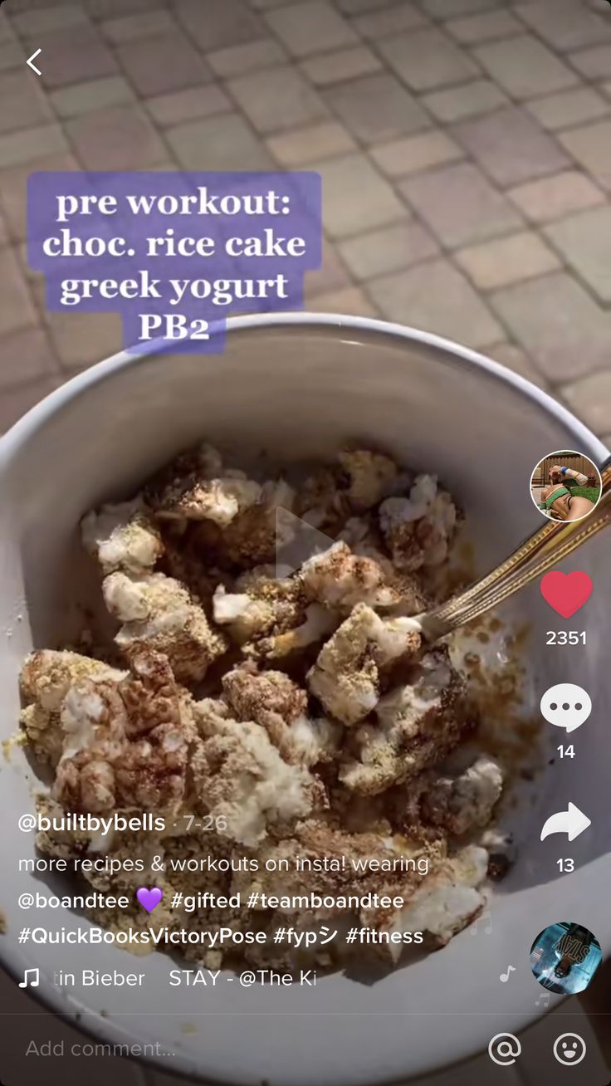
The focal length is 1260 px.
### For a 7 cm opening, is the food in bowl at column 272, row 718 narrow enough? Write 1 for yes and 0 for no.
0

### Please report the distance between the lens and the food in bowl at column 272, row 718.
Looks like 0.269 m.

